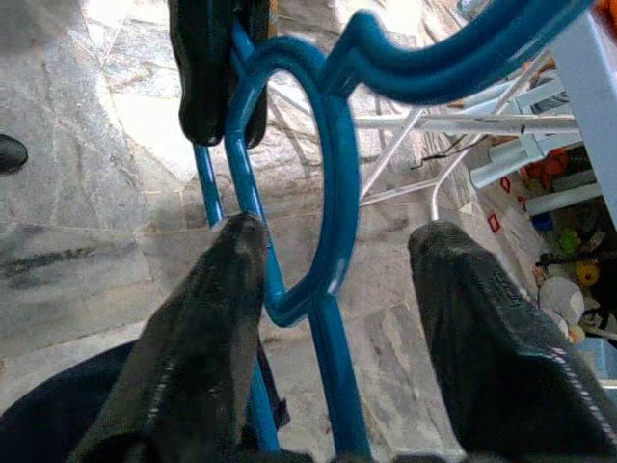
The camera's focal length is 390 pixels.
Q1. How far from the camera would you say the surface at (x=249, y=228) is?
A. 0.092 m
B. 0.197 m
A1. A

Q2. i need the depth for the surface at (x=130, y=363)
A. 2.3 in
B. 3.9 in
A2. A

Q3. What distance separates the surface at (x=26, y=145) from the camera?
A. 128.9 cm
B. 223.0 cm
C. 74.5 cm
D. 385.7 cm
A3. C

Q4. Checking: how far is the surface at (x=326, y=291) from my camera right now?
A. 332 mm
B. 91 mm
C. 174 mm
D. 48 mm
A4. B

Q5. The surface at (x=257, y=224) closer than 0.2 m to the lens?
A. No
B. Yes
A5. B

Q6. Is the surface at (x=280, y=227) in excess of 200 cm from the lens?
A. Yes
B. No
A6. B

